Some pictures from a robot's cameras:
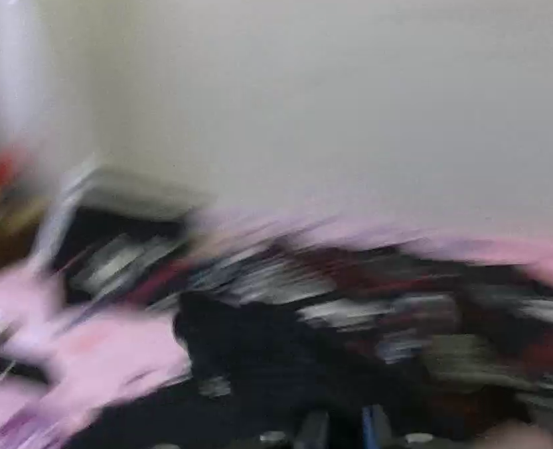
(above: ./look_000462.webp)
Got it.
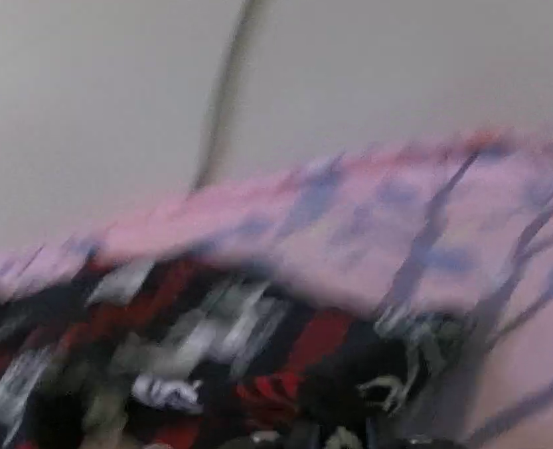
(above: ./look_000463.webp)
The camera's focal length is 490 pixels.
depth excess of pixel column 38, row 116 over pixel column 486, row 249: 19.1 centimetres
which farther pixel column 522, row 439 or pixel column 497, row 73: pixel column 497, row 73
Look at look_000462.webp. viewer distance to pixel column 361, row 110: 63.5 centimetres
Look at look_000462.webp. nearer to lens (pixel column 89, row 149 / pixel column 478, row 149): pixel column 478, row 149
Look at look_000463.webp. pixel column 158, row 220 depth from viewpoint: 49.8 centimetres
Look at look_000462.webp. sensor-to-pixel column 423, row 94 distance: 57.0 centimetres
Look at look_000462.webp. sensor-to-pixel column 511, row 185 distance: 53.3 centimetres
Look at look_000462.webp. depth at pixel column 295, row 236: 70.8 centimetres
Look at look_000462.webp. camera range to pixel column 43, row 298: 64.9 centimetres
